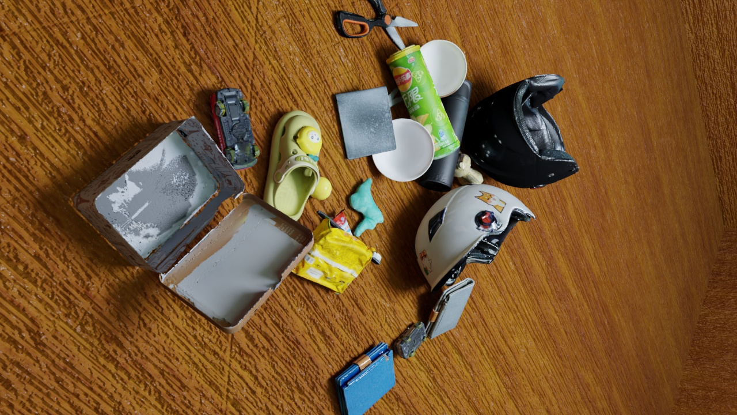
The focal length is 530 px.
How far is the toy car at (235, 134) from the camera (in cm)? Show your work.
Opposite edges: (225, 88), (244, 168)
Physical span across the view ≈ 12.3 cm
Apparent span = √((244 − 225)² + (168 − 88)²) = 82 px
Distance from the camera = focal length × physical span ÷ apparent span = 530 × 12.3 ÷ 82 = 79.5 cm
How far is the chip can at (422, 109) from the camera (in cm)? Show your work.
Opposite edges: (401, 50), (446, 156)
Physical span across the view ≈ 22.7 cm
Apparent span = √((446 − 401)² + (156 − 50)²) = 115 px
Distance from the camera = focal length × physical span ÷ apparent span = 530 × 22.7 ÷ 115 = 104.6 cm
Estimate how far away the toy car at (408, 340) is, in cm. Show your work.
Opposite edges: (424, 326), (398, 354)
Physical span across the view ≈ 8.0 cm
Apparent span = √((424 − 398)² + (354 − 326)²) = 38 px
Distance from the camera = focal length × physical span ÷ apparent span = 530 × 8.0 ÷ 38 = 111.6 cm
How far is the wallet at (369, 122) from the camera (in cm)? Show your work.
Opposite edges: (359, 90), (371, 155)
Physical span across the view ≈ 12.1 cm
Apparent span = √((371 − 359)² + (155 − 90)²) = 66 px
Distance from the camera = focal length × physical span ÷ apparent span = 530 × 12.1 ÷ 66 = 97.2 cm
